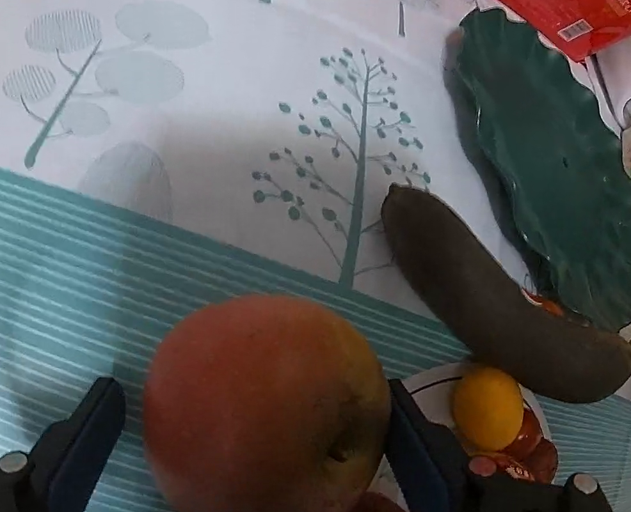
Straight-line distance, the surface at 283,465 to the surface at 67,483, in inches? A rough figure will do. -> roughly 2 in
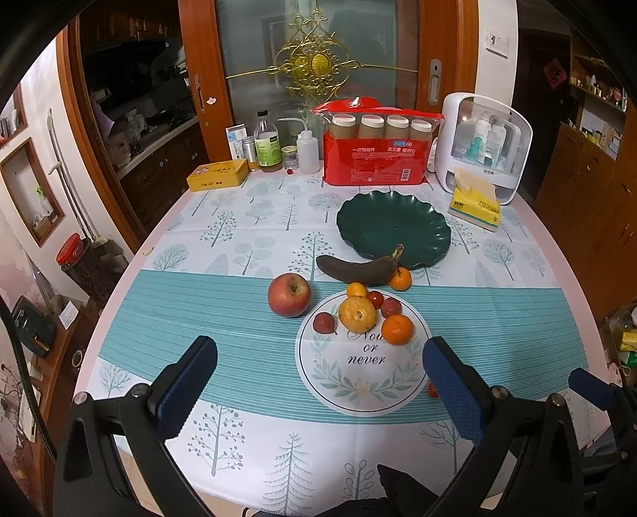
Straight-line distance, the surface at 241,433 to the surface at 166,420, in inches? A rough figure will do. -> roughly 10 in
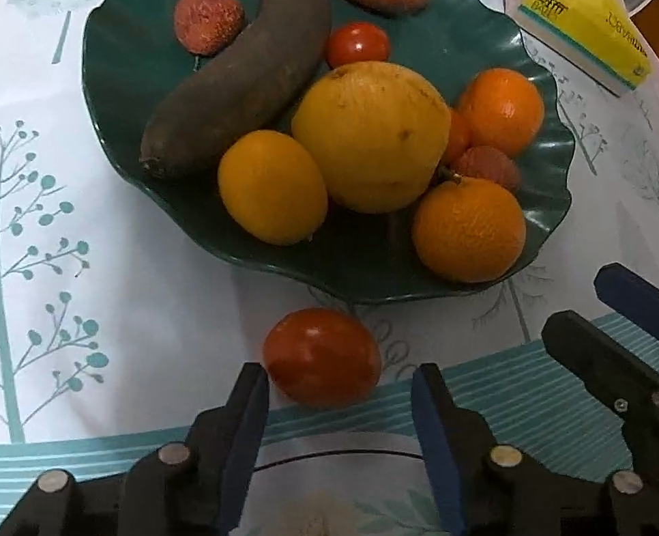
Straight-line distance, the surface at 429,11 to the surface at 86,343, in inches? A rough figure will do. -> roughly 10 in
